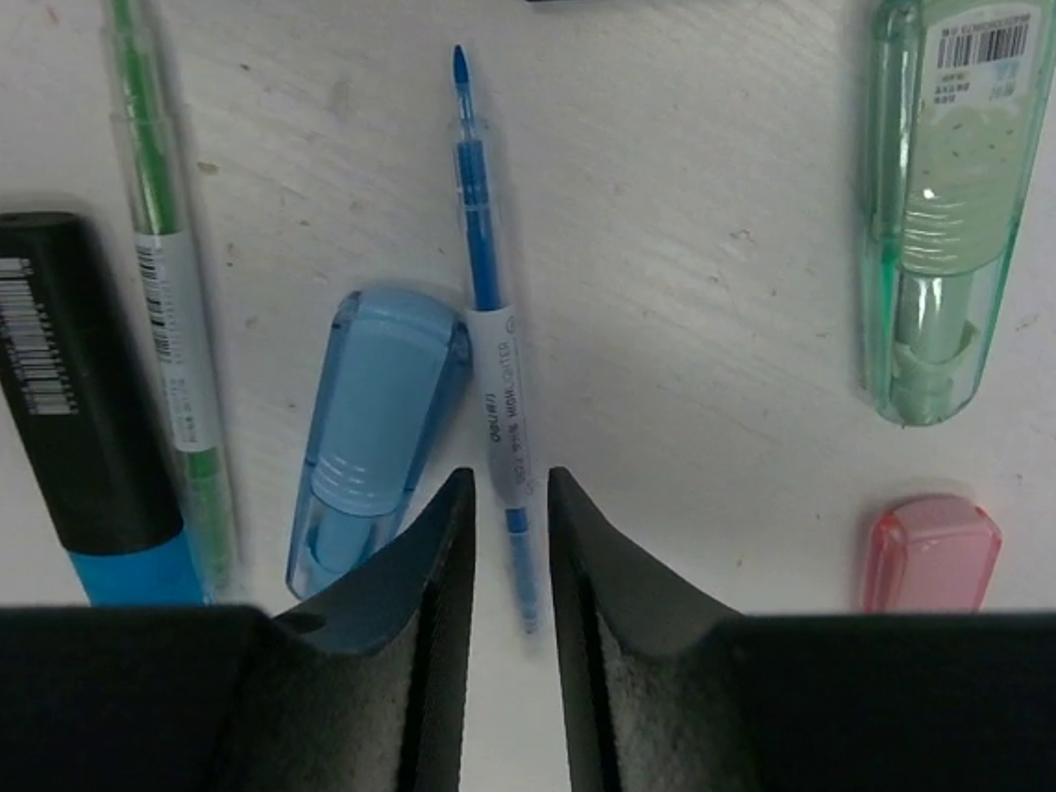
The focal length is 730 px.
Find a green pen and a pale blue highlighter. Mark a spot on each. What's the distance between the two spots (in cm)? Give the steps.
Green pen: at (145, 128), depth ≈ 12.8 cm
Pale blue highlighter: at (396, 374), depth ≈ 14.2 cm
Difference in the image plane ≈ 6.1 cm
Depth difference = 14.2 − 12.8 = 1.4 cm
Total distance = √(difference in the image plane² + depth difference²) = √(6.1² + 1.4²) = 6.3 cm
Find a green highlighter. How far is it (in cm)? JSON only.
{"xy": [968, 41], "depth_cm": 11.1}
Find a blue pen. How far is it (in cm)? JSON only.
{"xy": [491, 319], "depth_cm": 14.3}
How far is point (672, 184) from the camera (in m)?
0.135
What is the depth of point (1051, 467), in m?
0.168
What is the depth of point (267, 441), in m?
0.164
